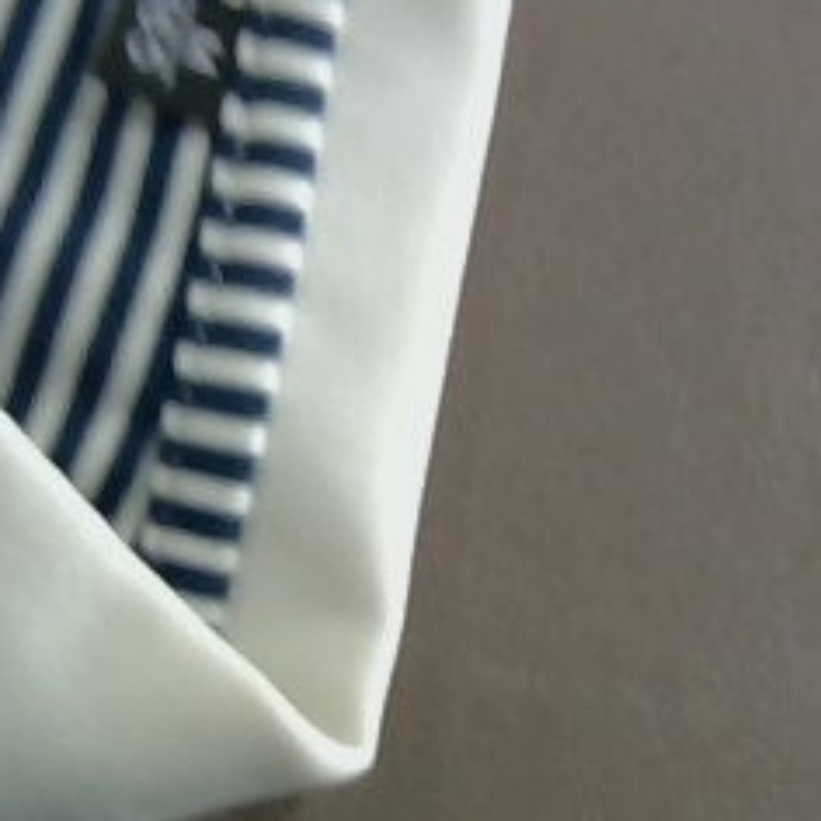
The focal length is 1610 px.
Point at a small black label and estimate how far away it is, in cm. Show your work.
Position in the image: (168, 43)
Opposite edges: (111, 17), (231, 65)
Apparent size = sqrt((231 - 111)^2 + (65 - 17)^2) = 129 px
Real size ≈ 1.3 cm
Depth = focal length * real size / apparent size = 1610 * 1.3 / 129 = 16.2 cm
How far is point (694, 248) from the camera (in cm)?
20.6
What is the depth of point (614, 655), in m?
0.203
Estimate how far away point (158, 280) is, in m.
0.172
